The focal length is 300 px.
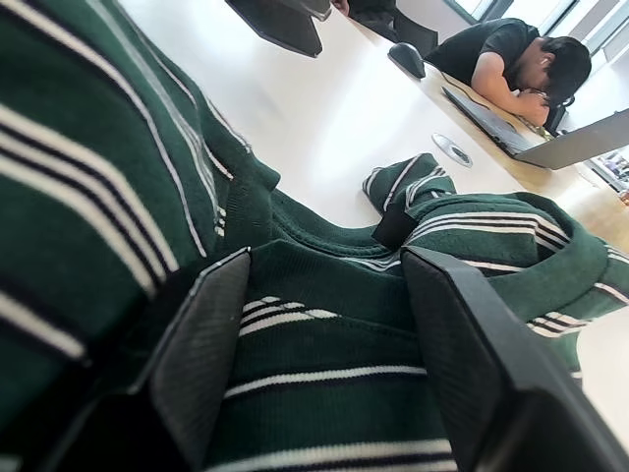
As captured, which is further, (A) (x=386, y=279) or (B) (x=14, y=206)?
(A) (x=386, y=279)

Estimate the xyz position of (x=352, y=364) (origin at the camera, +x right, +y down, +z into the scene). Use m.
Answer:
(0.010, 0.033, 0.087)

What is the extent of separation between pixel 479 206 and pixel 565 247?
3.4 cm

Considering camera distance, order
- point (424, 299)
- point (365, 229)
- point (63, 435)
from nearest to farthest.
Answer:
1. point (63, 435)
2. point (424, 299)
3. point (365, 229)

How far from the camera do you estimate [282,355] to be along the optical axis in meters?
0.087

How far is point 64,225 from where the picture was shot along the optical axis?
61 mm

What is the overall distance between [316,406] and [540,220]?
113mm

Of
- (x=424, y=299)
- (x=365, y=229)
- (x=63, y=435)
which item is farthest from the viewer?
(x=365, y=229)

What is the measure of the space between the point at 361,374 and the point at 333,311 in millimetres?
21

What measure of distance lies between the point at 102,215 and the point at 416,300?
0.266ft

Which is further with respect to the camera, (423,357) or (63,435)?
(423,357)

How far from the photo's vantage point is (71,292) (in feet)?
0.205

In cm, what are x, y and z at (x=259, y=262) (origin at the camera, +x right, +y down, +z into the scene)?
(-2.0, 0.4, 10.4)

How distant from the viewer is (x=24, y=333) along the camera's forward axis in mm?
57

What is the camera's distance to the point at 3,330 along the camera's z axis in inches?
2.16

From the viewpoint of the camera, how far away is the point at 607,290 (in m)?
0.110

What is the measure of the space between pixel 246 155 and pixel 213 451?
116 millimetres

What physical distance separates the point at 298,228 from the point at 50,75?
0.103 metres

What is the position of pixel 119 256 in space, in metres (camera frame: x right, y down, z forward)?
(-0.045, 0.001, 0.068)

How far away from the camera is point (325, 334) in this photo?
0.300ft

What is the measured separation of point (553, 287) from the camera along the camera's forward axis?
104 mm

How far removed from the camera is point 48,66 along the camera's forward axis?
0.061 meters

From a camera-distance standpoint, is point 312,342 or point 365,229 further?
point 365,229
